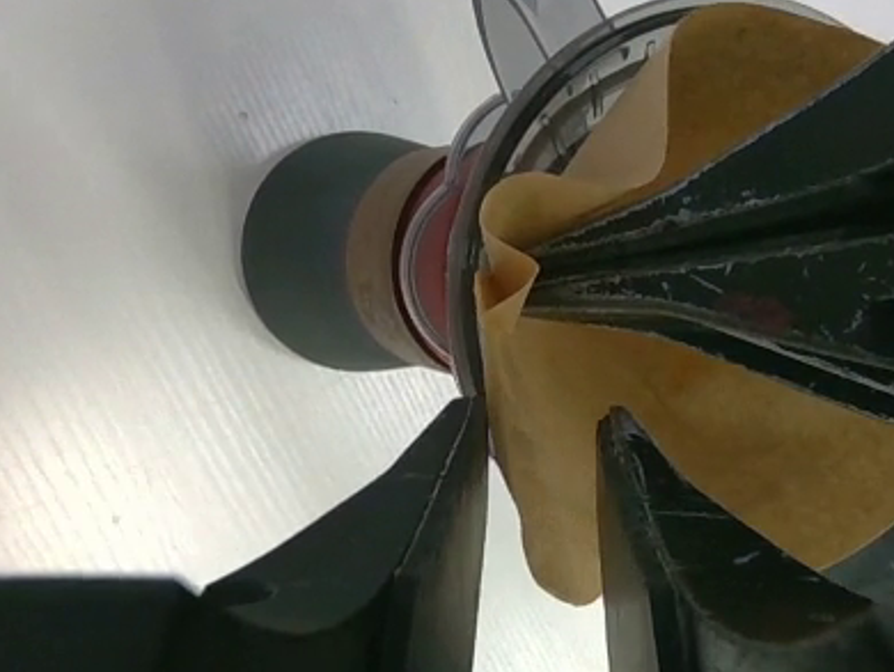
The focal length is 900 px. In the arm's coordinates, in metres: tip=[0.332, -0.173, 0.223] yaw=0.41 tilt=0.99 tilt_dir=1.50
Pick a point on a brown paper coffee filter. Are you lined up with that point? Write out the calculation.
Brown paper coffee filter: at (821, 475)
Going straight down, the gripper lands at: (521, 422)
Gap right in the image ≈ 0.058 m
Gap up in the image ≈ -0.013 m
Image right, in the arm's axes = (cos(yaw), sin(yaw)) = (cos(0.41), sin(0.41)) = (0.917, 0.399)
Image up, in the arm's axes = (-sin(yaw), cos(yaw)) = (-0.399, 0.917)
Move = gap right * image right + gap up * image up = 0.058 * (0.917, 0.399) + (-0.013) * (-0.399, 0.917) = (0.058, 0.011) m
New position = tip + move = (0.332, -0.173) + (0.058, 0.011) = (0.390, -0.162) m
Distance to move = sqrt(0.058^2 + 0.011^2) = 0.059 m
Lined up (within 0.02 m)? 0.059 >= 0.02, so no
